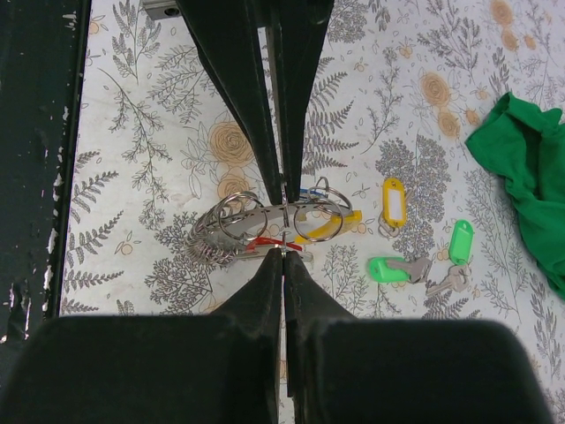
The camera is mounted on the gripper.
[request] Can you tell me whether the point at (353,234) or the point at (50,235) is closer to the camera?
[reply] point at (50,235)
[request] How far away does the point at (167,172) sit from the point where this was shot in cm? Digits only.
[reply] 26.1
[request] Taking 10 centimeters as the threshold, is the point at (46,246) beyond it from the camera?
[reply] yep
